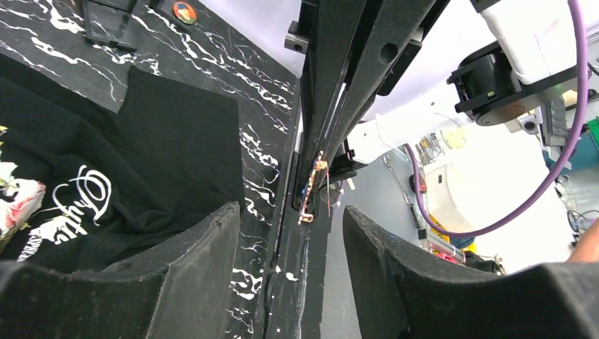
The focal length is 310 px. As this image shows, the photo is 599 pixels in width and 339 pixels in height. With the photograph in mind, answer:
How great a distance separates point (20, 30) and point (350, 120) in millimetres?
476

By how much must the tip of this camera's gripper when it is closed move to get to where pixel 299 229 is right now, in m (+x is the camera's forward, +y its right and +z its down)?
(0.459, 0.014, 0.095)

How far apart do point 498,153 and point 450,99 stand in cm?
182.1

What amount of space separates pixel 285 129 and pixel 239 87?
132 mm

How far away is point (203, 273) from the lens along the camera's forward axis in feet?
0.304

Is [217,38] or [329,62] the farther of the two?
[217,38]

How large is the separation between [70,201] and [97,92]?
0.544 feet

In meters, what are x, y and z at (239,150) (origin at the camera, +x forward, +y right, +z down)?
(0.569, -0.101, -0.042)

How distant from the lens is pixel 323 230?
652 millimetres

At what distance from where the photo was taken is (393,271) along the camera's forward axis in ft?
0.240

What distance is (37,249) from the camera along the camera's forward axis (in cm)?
33.0

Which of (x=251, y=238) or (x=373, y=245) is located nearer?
(x=373, y=245)

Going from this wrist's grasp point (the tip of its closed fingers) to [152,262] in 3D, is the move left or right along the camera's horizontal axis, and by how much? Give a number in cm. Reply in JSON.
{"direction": "left", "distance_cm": 3.2}

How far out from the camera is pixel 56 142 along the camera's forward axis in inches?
13.23

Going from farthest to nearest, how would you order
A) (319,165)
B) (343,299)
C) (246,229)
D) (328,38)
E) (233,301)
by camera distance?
(343,299) > (246,229) > (233,301) > (319,165) > (328,38)

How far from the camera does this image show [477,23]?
0.623 m

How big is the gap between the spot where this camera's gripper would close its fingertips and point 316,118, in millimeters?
49

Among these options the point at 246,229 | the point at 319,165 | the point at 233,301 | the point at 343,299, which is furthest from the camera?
the point at 343,299

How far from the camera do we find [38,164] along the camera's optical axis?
0.320m

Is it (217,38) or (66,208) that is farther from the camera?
(217,38)

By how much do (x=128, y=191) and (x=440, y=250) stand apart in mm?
928

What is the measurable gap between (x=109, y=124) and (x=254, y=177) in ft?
0.823

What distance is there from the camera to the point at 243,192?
0.540m

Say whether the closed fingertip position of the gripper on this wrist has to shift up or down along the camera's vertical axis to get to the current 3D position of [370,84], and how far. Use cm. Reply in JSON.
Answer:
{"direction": "up", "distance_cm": 6.1}

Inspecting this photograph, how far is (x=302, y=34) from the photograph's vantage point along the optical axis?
0.192 meters

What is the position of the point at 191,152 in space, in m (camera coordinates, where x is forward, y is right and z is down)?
(0.495, -0.167, -0.032)

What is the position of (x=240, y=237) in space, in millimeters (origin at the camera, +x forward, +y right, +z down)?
(511, -89, 109)
